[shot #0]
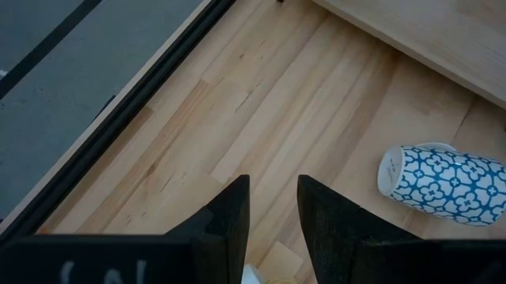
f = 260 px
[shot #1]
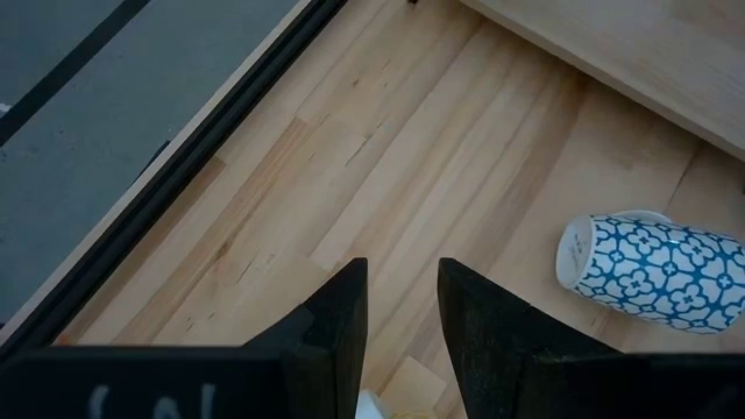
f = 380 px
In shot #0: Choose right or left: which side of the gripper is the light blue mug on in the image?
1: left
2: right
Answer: 2
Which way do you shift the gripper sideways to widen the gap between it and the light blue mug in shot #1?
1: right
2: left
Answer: 2
